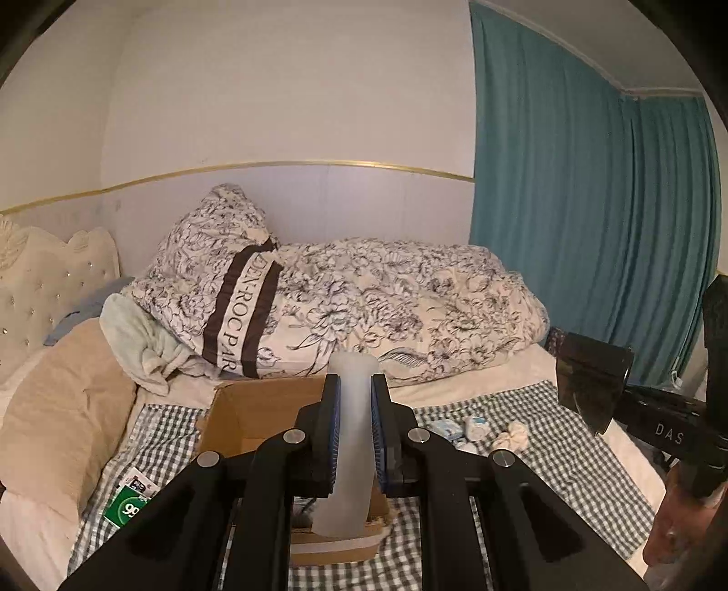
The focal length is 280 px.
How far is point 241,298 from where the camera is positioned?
582mm

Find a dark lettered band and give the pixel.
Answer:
[237,310]

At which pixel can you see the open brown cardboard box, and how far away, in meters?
(259, 411), 0.467 meters

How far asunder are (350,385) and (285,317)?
497 millimetres

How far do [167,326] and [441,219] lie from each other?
123.3 centimetres

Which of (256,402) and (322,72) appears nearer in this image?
(256,402)

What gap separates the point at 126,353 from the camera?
0.511 metres

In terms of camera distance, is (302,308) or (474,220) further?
(474,220)

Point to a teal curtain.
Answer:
(591, 227)

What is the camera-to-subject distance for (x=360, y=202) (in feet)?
4.016

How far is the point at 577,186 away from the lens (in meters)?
1.253

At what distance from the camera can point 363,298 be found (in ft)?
2.299

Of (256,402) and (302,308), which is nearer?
(256,402)

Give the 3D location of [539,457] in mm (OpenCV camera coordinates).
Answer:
(386, 301, 429)

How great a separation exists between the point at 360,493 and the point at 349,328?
539 mm

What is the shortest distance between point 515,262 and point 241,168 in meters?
1.553

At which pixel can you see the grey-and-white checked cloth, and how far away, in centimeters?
(573, 459), 39.8 centimeters

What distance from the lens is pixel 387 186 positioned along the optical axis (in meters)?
1.202

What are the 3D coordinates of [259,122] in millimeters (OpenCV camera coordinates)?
(-436, -879, 1033)

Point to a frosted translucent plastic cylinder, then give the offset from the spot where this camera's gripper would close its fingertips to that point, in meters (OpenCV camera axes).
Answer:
(346, 447), offset (-0.002, 0.024, -0.018)

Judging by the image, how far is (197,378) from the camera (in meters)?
0.652

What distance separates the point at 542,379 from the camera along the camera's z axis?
2.192ft
